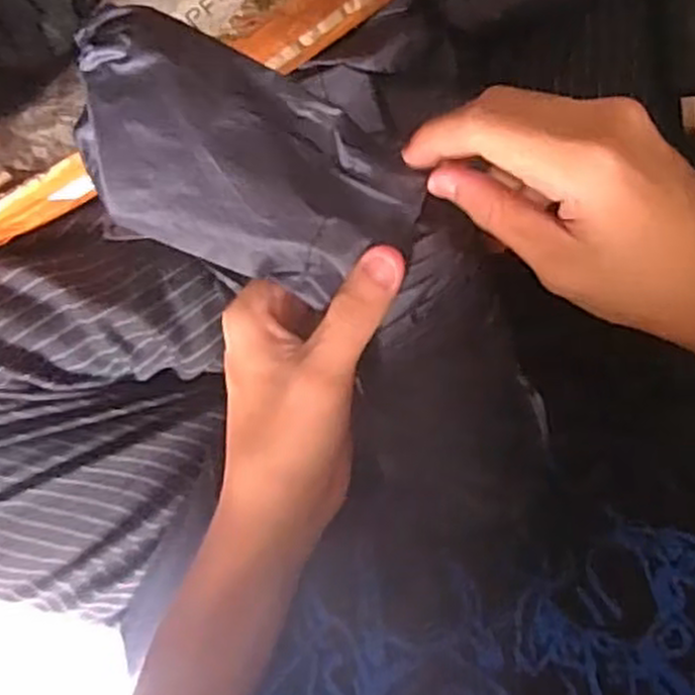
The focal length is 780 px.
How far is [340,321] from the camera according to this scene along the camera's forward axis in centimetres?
29.0

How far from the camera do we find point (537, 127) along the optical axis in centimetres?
24.3

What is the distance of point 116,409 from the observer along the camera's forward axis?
0.509 meters

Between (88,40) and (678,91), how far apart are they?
313mm

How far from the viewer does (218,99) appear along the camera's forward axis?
300 millimetres

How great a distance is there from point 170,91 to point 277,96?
41 mm

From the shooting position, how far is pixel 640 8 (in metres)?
0.401

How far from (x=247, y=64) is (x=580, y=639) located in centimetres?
24.6

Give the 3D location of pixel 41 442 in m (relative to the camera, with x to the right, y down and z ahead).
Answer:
(-0.173, 0.046, 0.499)

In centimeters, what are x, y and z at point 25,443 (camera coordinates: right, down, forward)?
(-18.1, 4.7, 49.8)

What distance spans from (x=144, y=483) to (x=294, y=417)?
0.769ft

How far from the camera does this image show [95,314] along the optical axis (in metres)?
0.472

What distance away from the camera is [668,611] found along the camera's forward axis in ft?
0.956

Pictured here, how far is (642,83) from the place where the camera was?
0.420 m

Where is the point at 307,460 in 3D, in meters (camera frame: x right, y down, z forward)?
(-0.013, 0.037, 0.305)

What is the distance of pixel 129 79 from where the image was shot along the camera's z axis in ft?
1.012
